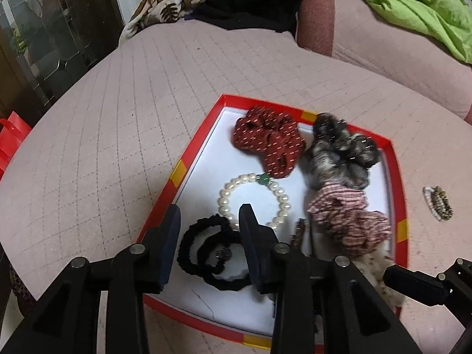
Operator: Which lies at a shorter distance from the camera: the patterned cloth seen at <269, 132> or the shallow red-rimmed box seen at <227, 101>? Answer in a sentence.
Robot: In the comparison between the patterned cloth seen at <269, 132> and the shallow red-rimmed box seen at <227, 101>, the closer to the camera is the patterned cloth.
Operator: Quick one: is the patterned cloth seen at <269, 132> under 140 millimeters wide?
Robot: Yes.
